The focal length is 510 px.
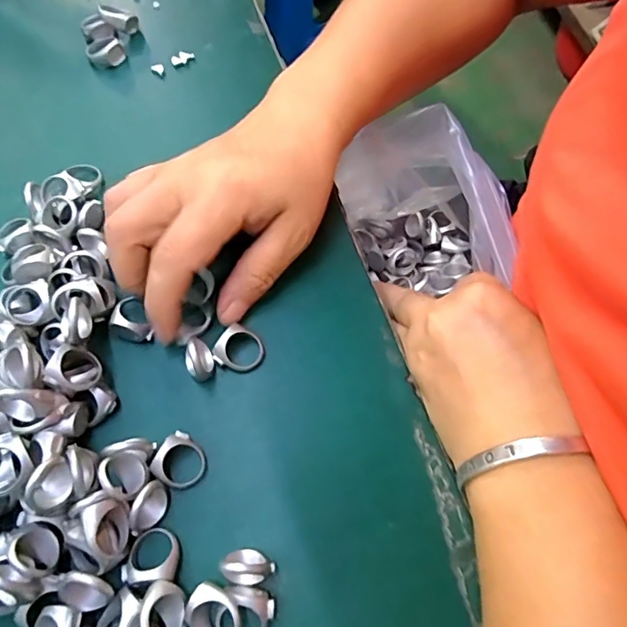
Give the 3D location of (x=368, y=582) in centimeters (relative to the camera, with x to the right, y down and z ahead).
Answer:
(2.3, 11.3, 21.4)

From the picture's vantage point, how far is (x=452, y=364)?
0.22m

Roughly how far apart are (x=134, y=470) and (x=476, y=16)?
0.30 metres

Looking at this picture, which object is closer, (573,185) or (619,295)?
(619,295)

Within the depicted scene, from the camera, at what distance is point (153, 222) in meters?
0.23

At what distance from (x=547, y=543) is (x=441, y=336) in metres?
0.09

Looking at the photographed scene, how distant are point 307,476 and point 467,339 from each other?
9.5cm

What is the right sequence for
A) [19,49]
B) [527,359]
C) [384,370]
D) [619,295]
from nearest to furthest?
[619,295], [527,359], [384,370], [19,49]

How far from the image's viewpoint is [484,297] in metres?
0.22

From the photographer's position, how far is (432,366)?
0.23m

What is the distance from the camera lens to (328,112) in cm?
25.4

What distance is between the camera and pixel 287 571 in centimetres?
21.3

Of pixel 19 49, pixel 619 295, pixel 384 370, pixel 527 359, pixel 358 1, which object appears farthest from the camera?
pixel 19 49

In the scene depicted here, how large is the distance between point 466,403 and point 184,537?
131mm

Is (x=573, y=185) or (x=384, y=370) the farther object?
(x=384, y=370)

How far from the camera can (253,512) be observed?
0.23 meters

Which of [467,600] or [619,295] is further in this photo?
[467,600]

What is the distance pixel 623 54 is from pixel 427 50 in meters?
0.11

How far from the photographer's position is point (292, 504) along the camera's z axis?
22.7 centimetres

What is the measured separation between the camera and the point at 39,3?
1.175ft

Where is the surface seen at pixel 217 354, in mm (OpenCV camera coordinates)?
(-46, 20, 244)

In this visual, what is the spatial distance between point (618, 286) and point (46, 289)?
24.6 centimetres

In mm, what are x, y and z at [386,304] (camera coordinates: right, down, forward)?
(41, -5, 284)
